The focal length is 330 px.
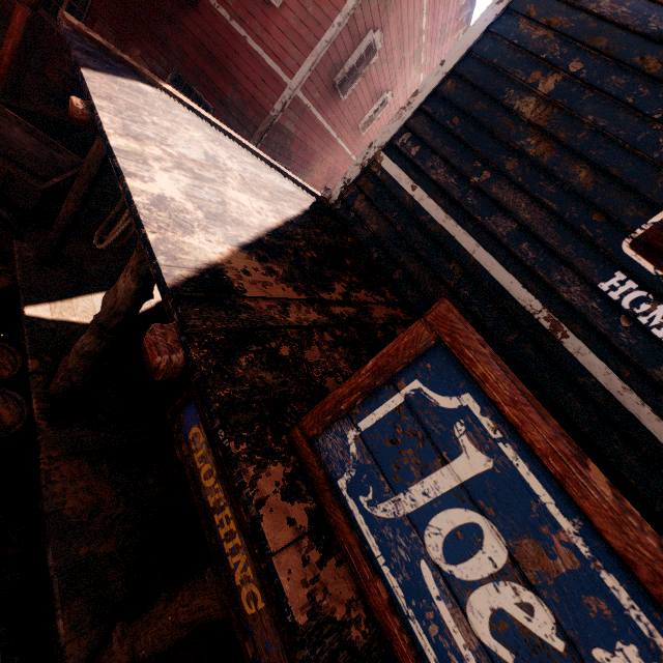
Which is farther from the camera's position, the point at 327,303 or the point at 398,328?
the point at 398,328

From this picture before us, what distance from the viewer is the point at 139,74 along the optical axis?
3506mm

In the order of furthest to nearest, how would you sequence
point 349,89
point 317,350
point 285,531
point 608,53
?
1. point 349,89
2. point 608,53
3. point 317,350
4. point 285,531

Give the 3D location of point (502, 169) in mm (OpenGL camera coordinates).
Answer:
(1554, 1469, -3004)

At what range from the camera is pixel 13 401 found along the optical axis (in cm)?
337

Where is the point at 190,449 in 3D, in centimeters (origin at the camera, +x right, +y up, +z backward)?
(-82, -68, -193)

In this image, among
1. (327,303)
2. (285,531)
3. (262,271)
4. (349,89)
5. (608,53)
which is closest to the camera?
(285,531)

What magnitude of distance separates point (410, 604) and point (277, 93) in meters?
9.54

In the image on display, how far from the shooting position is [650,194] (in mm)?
2424

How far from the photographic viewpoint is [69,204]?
420 centimetres

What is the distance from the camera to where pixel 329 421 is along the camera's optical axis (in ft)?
4.48

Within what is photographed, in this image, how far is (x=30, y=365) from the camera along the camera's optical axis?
11.8ft

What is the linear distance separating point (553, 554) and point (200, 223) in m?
2.41

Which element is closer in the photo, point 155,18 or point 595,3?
point 595,3

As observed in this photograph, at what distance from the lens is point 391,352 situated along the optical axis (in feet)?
4.10

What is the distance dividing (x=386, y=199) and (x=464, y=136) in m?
0.92

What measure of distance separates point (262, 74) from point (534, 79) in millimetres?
7087

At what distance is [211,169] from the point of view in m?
2.93

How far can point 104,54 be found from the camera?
11.0ft

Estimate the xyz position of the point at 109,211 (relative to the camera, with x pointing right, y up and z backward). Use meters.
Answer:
(-5.46, 2.94, -8.15)

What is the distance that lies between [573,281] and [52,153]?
307 inches

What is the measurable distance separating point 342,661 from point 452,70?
4.54 meters

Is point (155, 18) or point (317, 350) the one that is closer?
point (317, 350)
